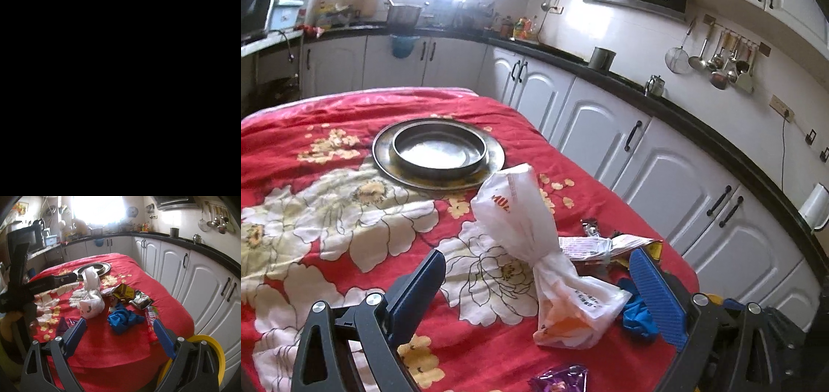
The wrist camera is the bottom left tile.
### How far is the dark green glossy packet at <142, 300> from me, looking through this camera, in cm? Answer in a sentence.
From the lens, the dark green glossy packet at <142, 300> is about 24 cm away.

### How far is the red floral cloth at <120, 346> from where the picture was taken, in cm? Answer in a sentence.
Looking through the camera, the red floral cloth at <120, 346> is about 16 cm away.

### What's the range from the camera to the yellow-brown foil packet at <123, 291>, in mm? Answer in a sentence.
The estimated depth of the yellow-brown foil packet at <123, 291> from the camera is 198 mm.

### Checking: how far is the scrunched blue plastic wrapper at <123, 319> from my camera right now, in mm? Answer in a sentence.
The range from the camera to the scrunched blue plastic wrapper at <123, 319> is 182 mm.

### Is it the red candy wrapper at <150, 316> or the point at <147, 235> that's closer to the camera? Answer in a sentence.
In this photo, of the red candy wrapper at <150, 316> and the point at <147, 235>, the one closer to the camera is the red candy wrapper at <150, 316>.

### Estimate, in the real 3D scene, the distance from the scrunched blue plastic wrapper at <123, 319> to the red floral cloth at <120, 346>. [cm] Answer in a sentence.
A string stretched from the scrunched blue plastic wrapper at <123, 319> to the red floral cloth at <120, 346> would measure 6 cm.

